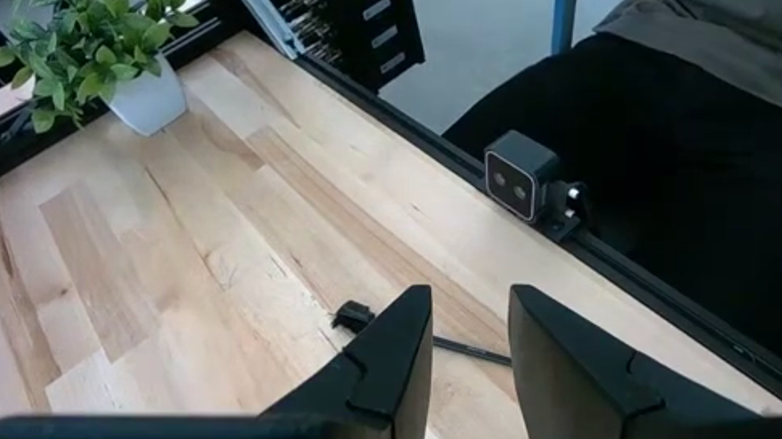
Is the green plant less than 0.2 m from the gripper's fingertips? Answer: No
